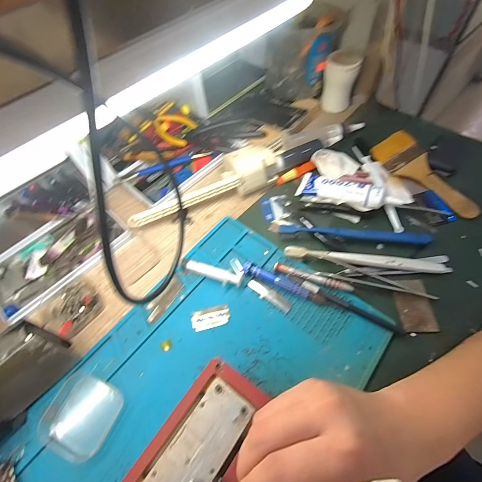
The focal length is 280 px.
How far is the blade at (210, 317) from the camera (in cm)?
32.7
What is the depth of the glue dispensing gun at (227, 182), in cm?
41.0
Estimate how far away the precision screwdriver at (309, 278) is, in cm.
33.6
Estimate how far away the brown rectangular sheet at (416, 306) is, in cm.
31.8
